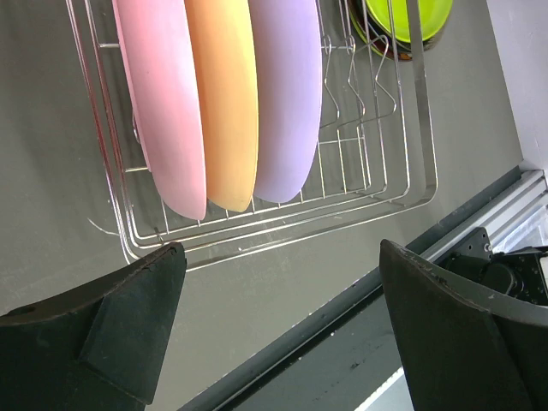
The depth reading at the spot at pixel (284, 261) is 40 cm.
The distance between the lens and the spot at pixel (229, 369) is 38 cm.
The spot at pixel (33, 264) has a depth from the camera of 29 cm.
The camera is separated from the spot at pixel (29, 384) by 6 cm.
